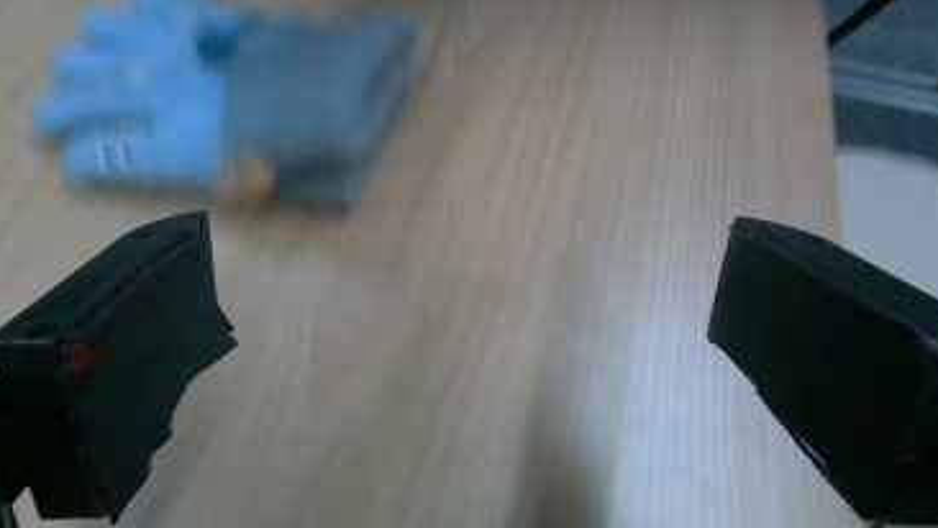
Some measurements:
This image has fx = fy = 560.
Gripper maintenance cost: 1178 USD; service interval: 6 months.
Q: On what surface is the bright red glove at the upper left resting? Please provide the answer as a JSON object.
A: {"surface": "tabletop", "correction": "The glove at the upper left is blue with a grey-blue cuff, not bright red."}
Q: How far does the gloves at pixel (216, 106) extend at its longest? Answer in centimeters.
A: About 13.3 centimeters, I think.
Q: From this vantage point, how far off is the gloves at pixel (216, 106)? Answer in centimeters.
A: About 18.3 centimeters.
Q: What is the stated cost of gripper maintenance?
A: 1178 USD
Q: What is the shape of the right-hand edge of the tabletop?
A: The right-hand edge of the tabletop is straight.
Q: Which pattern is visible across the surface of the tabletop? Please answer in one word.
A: Woodgrain
